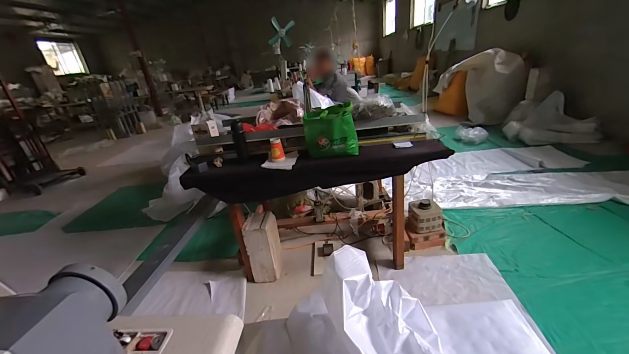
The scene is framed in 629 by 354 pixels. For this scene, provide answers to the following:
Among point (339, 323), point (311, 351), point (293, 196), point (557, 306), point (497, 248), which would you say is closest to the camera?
point (339, 323)

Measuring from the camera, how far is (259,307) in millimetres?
1538

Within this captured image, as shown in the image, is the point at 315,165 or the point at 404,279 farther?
the point at 404,279

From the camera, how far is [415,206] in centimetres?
184.7

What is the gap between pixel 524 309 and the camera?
1.33 m

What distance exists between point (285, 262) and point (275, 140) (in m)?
0.92

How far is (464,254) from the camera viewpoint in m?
1.71

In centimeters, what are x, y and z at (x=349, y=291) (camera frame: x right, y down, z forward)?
(8.4, 27.7, 66.1)

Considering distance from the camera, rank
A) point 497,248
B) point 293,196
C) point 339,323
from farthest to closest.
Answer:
1. point 293,196
2. point 497,248
3. point 339,323

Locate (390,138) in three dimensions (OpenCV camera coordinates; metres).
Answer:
(0.402, -0.205, 1.450)

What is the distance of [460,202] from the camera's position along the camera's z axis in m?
2.27

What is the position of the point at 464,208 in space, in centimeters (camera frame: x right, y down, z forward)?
(123.5, 25.5, 225.2)

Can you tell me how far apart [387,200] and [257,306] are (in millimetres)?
1176

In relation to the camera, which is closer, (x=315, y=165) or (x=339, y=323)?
(x=339, y=323)

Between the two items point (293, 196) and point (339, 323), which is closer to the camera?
point (339, 323)

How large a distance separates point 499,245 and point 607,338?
0.67 meters

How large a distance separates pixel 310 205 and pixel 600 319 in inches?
67.35

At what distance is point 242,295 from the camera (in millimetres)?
1636

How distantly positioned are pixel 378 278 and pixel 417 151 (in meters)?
0.80

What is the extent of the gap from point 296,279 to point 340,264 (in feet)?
3.57

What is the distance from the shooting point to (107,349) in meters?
0.43

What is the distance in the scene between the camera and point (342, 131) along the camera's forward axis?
50.40 inches

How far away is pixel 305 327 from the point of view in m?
0.77
